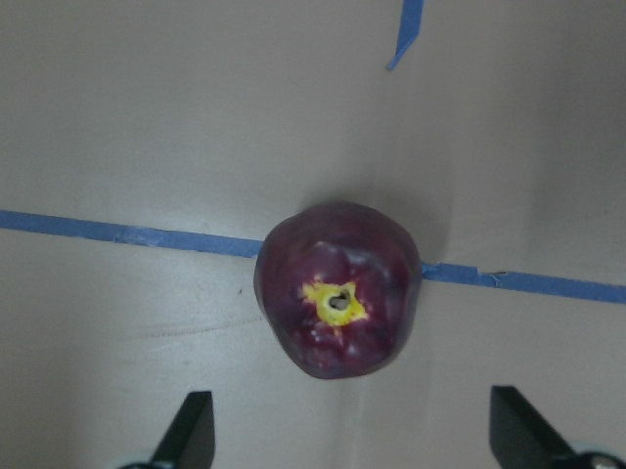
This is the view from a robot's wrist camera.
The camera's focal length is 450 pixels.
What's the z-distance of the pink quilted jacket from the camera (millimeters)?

I don't see the pink quilted jacket anywhere in the frame.

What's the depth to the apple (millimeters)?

About 172 mm from the camera.

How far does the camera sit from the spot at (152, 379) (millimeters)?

Estimated at 259 mm.

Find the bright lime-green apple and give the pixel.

I can't tell, because I don't see any bright lime-green apple.

